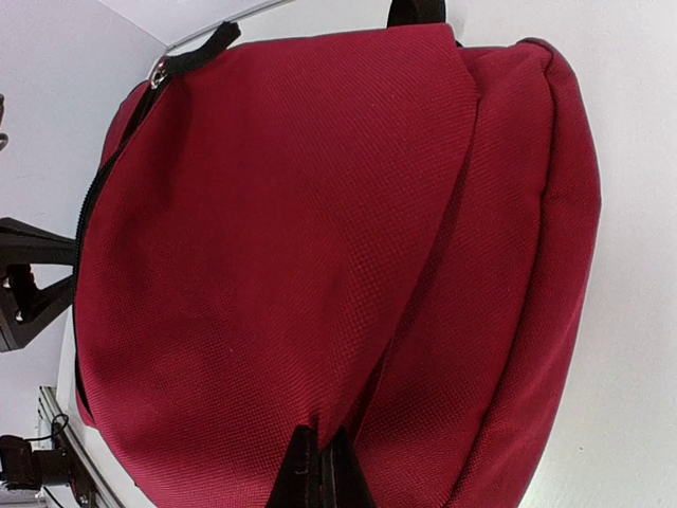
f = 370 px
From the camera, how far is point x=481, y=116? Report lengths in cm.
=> 10
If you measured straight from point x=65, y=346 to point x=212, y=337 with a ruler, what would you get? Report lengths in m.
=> 0.64
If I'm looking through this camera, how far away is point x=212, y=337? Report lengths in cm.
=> 11
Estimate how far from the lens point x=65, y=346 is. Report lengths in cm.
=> 54
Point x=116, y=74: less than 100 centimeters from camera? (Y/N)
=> Y
